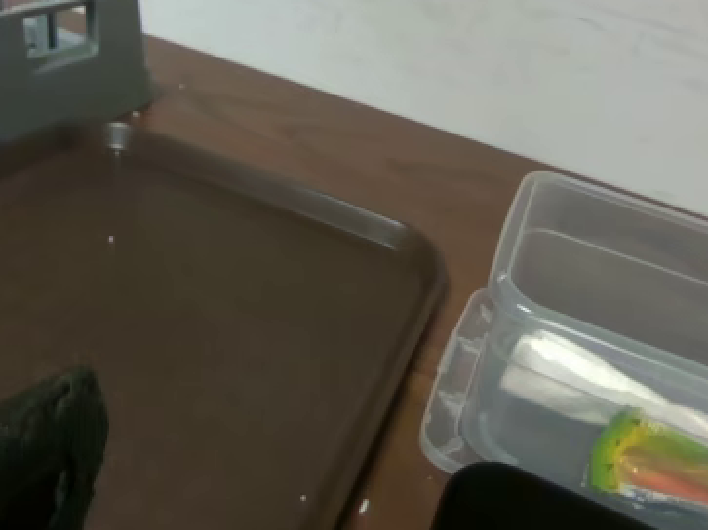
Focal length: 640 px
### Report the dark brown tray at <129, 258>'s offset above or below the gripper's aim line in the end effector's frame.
Shift 11.4 cm down.

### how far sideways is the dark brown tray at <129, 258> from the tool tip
16.2 cm to the left, more or less.

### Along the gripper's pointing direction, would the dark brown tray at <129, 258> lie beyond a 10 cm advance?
Yes.

